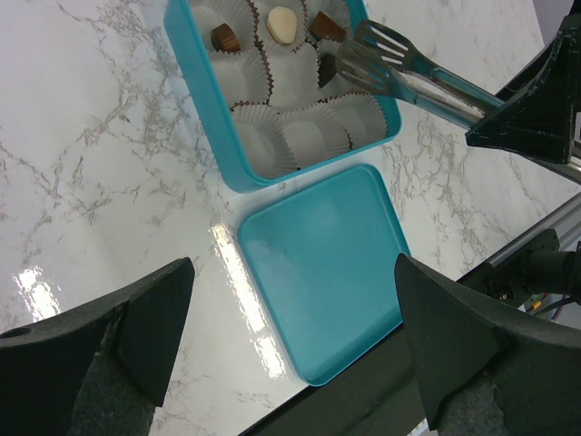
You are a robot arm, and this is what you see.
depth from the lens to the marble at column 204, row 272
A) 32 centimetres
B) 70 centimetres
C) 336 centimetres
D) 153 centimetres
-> A) 32 centimetres
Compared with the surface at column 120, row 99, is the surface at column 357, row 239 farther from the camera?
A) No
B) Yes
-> B) Yes
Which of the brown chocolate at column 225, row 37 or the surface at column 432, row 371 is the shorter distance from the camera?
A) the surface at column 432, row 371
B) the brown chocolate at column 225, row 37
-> A) the surface at column 432, row 371
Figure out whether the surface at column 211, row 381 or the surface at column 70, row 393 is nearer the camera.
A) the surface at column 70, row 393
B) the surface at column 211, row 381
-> A) the surface at column 70, row 393
